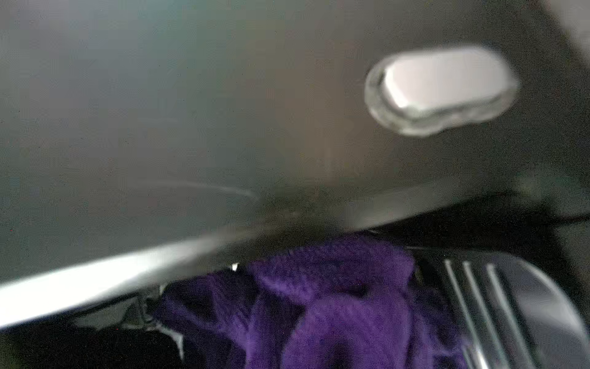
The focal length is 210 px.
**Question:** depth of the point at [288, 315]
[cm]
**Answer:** 6.9 cm

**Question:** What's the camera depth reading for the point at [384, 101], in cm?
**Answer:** 5.7 cm

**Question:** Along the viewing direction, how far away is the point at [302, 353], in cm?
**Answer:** 5.8 cm

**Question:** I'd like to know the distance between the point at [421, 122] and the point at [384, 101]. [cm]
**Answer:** 1.1 cm

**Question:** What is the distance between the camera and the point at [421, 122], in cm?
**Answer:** 5.7 cm

